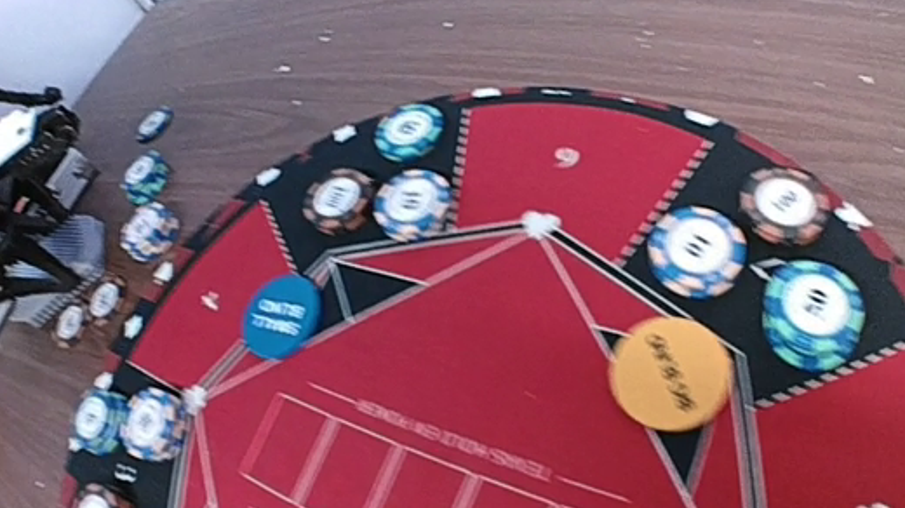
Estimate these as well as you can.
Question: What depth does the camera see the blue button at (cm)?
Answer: 30.3 cm

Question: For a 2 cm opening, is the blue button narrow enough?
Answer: No

